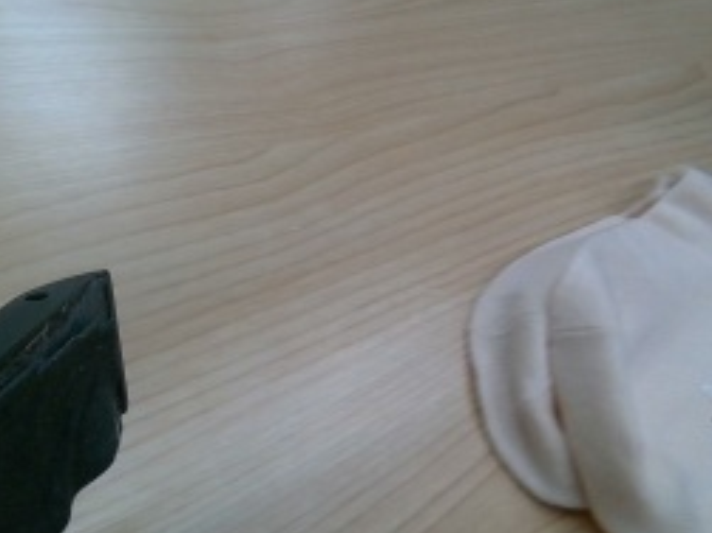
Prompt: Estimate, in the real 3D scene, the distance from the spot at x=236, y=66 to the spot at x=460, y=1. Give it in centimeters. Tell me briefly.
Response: My estimate is 15.5 centimeters.

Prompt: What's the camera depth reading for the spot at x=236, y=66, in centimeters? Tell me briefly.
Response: 23.3 centimeters or so.

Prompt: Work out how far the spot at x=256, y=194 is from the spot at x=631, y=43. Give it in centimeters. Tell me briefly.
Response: They're about 27.9 centimeters apart.

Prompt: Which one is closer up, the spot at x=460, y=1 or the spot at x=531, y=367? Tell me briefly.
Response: The spot at x=531, y=367, by the look of it.

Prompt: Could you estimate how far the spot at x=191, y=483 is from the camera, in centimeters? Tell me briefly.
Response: That's 12.8 centimeters.

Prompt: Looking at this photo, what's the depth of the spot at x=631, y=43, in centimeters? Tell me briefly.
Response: The depth is 36.1 centimeters.

